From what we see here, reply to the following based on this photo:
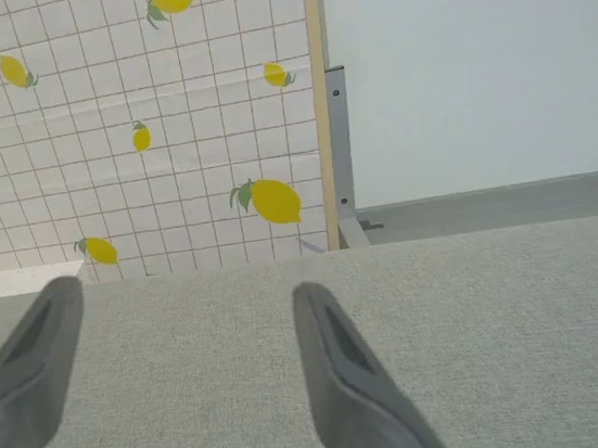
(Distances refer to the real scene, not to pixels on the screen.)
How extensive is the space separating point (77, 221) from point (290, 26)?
1.616 feet

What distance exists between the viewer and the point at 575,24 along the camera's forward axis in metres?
1.054

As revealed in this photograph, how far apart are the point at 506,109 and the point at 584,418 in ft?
3.039

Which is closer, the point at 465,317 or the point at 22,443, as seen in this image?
the point at 22,443

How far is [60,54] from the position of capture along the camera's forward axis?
80.1 centimetres

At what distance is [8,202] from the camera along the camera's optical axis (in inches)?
35.26

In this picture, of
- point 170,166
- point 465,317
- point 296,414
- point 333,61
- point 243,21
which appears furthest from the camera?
point 333,61

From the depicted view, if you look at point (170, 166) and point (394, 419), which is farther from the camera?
point (170, 166)

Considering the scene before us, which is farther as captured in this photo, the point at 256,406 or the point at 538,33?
the point at 538,33

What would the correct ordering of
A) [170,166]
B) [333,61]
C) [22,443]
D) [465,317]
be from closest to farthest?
[22,443], [465,317], [170,166], [333,61]

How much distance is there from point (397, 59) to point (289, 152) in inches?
11.72

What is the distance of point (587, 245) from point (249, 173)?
0.579 meters

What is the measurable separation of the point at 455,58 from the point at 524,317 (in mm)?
811

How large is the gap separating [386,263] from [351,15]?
0.710 metres

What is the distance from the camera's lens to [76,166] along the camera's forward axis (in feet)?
2.886

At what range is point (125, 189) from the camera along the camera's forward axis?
906 mm

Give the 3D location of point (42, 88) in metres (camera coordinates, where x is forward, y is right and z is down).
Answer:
(0.819, -0.414, -0.227)

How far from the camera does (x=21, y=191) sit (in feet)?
2.916

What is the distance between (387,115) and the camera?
42.97 inches

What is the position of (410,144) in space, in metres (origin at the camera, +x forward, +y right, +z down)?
(1.121, 0.208, -0.152)

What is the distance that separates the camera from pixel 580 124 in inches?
44.62

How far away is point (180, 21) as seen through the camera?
2.635ft

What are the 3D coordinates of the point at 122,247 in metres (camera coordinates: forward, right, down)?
(0.955, -0.324, 0.044)
